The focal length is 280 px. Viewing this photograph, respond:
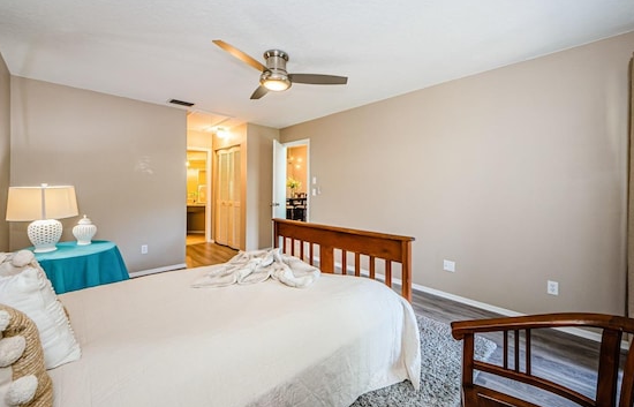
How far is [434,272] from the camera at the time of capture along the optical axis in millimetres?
3342

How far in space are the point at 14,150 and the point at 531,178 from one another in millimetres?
5245

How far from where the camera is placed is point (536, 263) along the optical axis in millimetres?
2621

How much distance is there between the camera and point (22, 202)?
7.08ft

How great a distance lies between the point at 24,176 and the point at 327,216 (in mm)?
3747

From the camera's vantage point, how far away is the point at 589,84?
2.32 metres

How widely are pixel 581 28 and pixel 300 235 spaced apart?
2713 mm

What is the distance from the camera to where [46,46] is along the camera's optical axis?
7.70ft

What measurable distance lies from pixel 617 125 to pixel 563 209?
2.43 ft

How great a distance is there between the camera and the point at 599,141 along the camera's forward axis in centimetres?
229

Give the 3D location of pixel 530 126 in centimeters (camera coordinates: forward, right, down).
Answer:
(263, 198, -72)

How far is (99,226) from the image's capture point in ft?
11.6

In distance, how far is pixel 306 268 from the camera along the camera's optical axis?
6.26ft

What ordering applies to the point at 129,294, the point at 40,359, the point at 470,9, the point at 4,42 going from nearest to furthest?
1. the point at 40,359
2. the point at 129,294
3. the point at 470,9
4. the point at 4,42

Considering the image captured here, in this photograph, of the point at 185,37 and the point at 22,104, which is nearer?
the point at 185,37

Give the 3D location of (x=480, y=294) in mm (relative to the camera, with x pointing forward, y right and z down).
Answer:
(2972, 1684, 939)

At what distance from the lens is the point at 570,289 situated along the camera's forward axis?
2.46 meters

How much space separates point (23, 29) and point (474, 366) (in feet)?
11.8

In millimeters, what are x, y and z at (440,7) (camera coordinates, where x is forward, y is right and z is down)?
(1847, 817, -1299)

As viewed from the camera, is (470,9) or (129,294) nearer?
(129,294)

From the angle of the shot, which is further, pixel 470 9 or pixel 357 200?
pixel 357 200

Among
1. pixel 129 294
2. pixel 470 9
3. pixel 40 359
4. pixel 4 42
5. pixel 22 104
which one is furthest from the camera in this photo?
pixel 22 104

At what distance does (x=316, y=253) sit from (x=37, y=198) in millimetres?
3350
